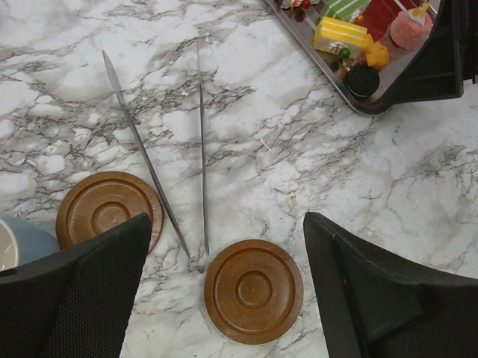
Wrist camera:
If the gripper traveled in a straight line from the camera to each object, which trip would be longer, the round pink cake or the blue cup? the round pink cake
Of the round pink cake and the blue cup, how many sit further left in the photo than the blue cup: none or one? none
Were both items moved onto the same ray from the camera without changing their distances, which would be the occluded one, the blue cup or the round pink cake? the round pink cake
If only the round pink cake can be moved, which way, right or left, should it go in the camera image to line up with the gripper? left
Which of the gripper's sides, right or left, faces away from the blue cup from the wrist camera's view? right
